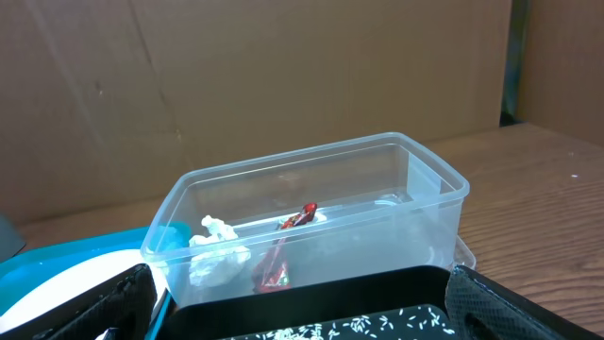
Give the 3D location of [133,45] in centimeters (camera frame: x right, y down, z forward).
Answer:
(-27.8, -20.6, 50.9)

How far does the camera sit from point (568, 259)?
0.312m

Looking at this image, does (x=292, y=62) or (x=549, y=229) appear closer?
(x=549, y=229)

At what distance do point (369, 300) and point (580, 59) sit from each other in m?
0.565

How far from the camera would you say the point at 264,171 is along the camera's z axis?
432mm

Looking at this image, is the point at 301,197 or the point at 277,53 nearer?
the point at 301,197

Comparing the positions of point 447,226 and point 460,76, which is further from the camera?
point 460,76

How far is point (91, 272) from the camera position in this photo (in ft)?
1.349

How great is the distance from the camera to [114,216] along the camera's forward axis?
1.892 feet

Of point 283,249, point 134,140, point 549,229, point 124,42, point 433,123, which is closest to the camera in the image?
point 283,249

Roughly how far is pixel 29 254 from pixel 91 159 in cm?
18.8

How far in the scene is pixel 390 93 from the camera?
0.598 metres

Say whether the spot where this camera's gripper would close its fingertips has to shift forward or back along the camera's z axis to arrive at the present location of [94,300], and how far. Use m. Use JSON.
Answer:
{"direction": "back", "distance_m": 0.025}

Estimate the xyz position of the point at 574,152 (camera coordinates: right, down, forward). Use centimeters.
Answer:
(46.1, -2.7, 50.8)

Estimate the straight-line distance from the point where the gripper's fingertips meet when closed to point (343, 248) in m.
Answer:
0.197

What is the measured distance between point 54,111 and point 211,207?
358 millimetres

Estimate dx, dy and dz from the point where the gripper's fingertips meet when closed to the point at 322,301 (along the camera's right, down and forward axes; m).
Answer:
(0.022, 0.089, 0.190)

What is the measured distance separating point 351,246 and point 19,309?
1.285 ft

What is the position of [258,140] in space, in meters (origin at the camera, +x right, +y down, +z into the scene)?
(-0.081, -0.056, 0.605)

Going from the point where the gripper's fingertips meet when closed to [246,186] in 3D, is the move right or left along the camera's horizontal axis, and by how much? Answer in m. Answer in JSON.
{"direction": "left", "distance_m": 0.075}

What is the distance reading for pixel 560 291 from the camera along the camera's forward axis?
0.282 m

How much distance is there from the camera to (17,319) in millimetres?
343

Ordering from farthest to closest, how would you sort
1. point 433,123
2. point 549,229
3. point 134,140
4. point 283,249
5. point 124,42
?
point 433,123 > point 134,140 > point 124,42 > point 549,229 > point 283,249

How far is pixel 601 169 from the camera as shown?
449 millimetres

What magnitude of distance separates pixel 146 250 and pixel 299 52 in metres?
0.416

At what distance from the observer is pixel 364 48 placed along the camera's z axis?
55.9 centimetres

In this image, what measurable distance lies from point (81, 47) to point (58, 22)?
4.5 cm
